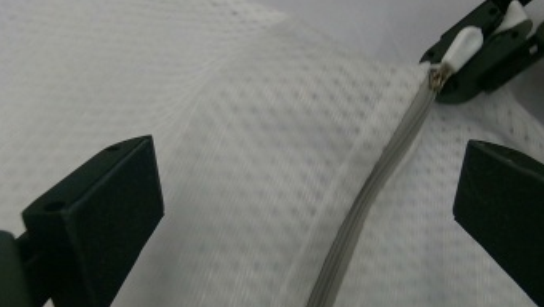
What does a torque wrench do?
It tightens a bolt or nut to a set torque.
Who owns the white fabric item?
The photo can't show who owns it.
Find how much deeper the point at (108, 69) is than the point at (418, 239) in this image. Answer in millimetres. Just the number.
27
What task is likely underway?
Opening or closing a zipper
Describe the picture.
A dark gripper holds a pale pull tab on a grey zipper set in white mesh fabric, with two black gripper fingers at the left and right edges.
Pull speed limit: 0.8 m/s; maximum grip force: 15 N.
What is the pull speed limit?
0.8 m/s
